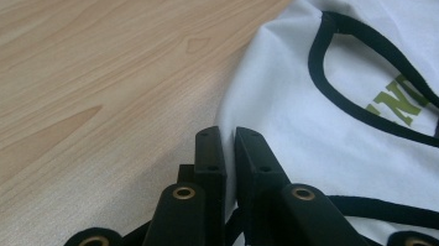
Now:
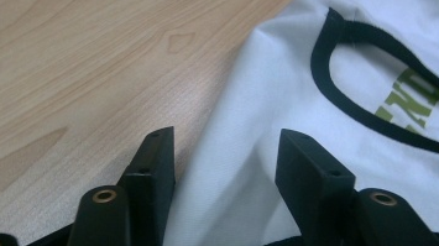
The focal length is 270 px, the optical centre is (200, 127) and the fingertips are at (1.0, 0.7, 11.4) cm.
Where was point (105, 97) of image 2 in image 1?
[133, 84]
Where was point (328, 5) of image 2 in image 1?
[323, 4]
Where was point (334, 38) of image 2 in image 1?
[329, 36]
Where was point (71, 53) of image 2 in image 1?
[108, 50]
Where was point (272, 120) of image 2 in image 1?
[271, 110]
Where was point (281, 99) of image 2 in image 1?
[279, 92]
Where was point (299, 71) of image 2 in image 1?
[297, 67]
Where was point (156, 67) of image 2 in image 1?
[176, 63]
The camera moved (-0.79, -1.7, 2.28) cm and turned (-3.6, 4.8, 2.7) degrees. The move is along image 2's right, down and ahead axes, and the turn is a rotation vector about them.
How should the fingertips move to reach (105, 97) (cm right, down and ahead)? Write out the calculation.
In image 1: (133, 84)
Lens distortion: small
Without the rotation = (133, 84) rotated by (3.6, -4.8, -2.7) degrees = (105, 69)
Shift in y = 69 - 97 = -28 px
Pixels from centre = 69 - 127 = -58 px
Depth = (focal length × move down - pixels from centre × move ahead) / shift = (270 × (-1.7) - (-58) × 2.28) / (-28) = (-459 - (-132.24)) / (-28) = -326.76 / (-28) = 11.7 cm
Right of the camera = (x - centre x) × depth / focal length = (105 - 200) × 11.7 / 270 = -4.1 cm
Down from the camera = (y - centre y) × depth / focal length = (97 - 127) × 11.7 / 270 = -1.3 cm
Offset = (right, down, depth) - fingertips = (-4.1, -1.3, 11.7) - (1.0, 0.7, 11.4) = (-5.1, -2.0, 0.3) cm
Between the fingers? no
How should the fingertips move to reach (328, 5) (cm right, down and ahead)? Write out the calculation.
In image 1: (323, 4)
Lens distortion: small
Without the rotation = (323, 4) rotated by (3.6, -4.8, -2.7) degrees = (294, -18)
Shift in x = 294 - 328 = -34 px
Pixels from centre = 294 - 200 = 94 px
Depth = (focal length × move right - pixels from centre × move ahead) / shift = (270 × (-0.79) - 94 × 2.28) / (-34) = (-213.3 - 214.32) / (-34) = -427.62 / (-34) = 12.6 cm
Right of the camera = (x - centre x) × depth / focal length = (328 - 200) × 12.6 / 270 = 6.0 cm
Down from the camera = (y - centre y) × depth / focal length = (5 - 127) × 12.6 / 270 = -5.7 cm
Offset = (right, down, depth) - fingertips = (6.0, -5.7, 12.6) - (1.0, 0.7, 11.4) = (5.0, -6.4, 1.2) cm
Between the fingers? no
